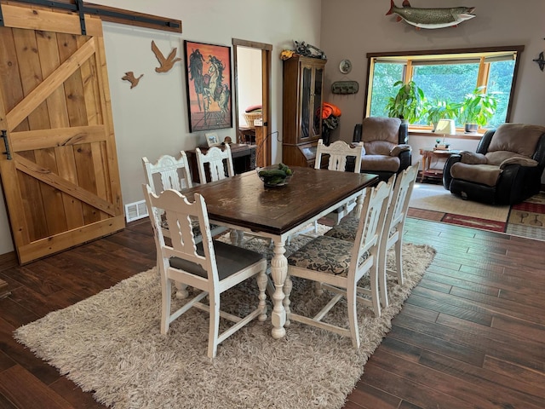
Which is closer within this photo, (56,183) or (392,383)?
(392,383)

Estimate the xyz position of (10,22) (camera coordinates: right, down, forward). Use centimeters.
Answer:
(-197, -137, 283)

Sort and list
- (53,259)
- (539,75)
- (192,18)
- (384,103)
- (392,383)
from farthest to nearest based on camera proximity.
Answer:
(384,103), (539,75), (192,18), (53,259), (392,383)

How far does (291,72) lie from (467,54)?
9.22 ft

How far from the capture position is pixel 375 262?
7.51ft

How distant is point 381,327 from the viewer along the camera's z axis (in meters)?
2.28

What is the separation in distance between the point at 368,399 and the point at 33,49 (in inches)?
136

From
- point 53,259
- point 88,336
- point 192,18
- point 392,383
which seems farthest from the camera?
point 192,18

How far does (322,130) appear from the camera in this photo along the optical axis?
22.6 ft

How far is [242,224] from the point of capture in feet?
6.57

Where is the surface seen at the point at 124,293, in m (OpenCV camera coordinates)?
(-1.05, 0.63, 2.68)

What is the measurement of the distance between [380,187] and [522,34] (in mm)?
5212

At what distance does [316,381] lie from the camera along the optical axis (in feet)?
6.09

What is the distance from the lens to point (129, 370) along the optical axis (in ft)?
6.39

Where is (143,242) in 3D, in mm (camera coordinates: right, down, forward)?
(-1234, 362, 3602)

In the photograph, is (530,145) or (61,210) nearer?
(61,210)

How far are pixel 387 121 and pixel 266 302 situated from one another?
4561mm

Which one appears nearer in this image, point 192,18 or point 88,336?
point 88,336

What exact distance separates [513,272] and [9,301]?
378 cm

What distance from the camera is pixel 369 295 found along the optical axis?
258 cm

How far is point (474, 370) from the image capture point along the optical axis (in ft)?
6.43

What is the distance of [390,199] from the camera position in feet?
7.20

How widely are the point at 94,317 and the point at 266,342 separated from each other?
1142mm
